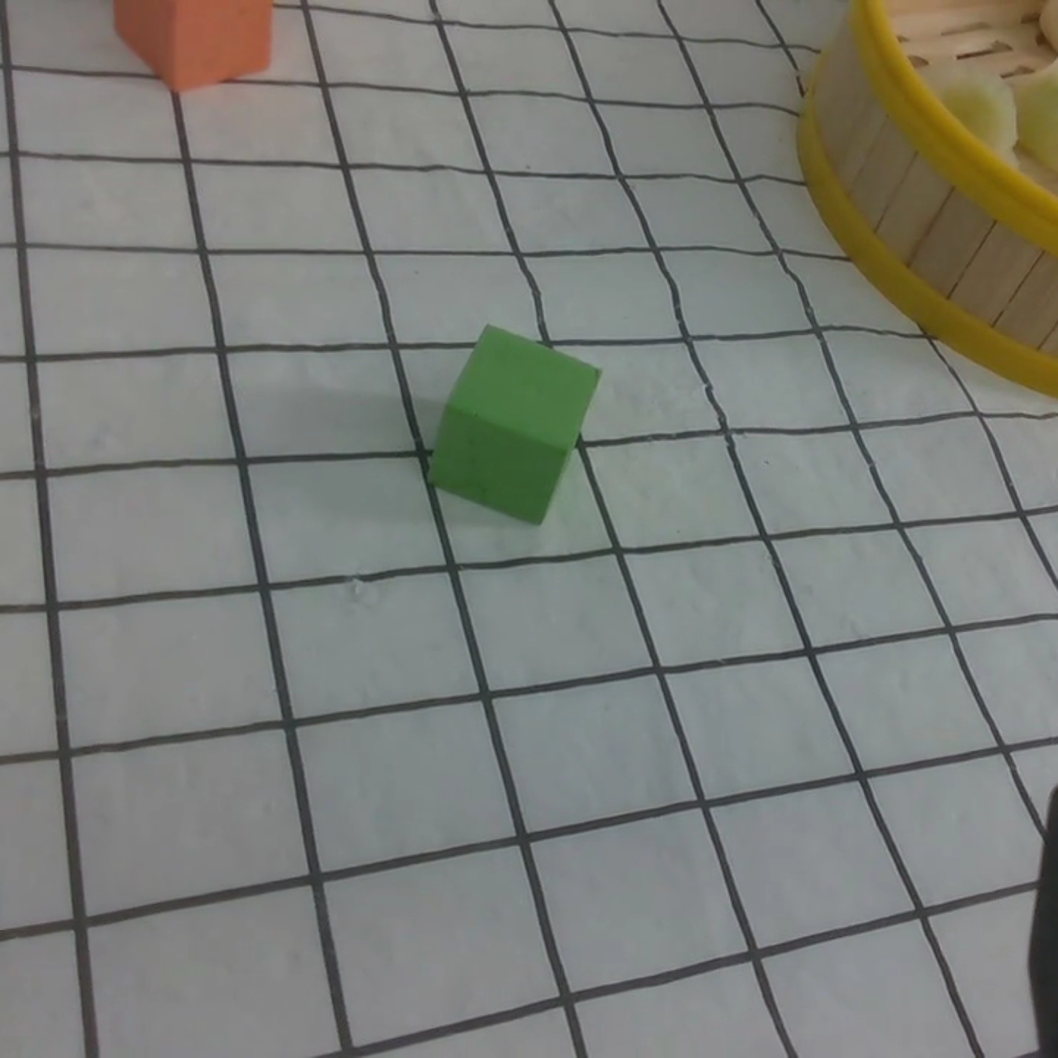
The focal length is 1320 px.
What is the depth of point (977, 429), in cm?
47.3
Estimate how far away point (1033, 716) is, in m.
0.403
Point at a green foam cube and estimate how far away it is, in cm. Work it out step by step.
Location: (523, 387)
Edges: (480, 502), (541, 346)
Size in pixels = sqrt((541 - 480)**2 + (502 - 346)**2) = 168 px
Physical size ~ 4.8 cm
Distance from the camera = focal length * physical size / size in pixels = 1320 * 4.8 / 168 = 37.7 cm
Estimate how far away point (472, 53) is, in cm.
51.1
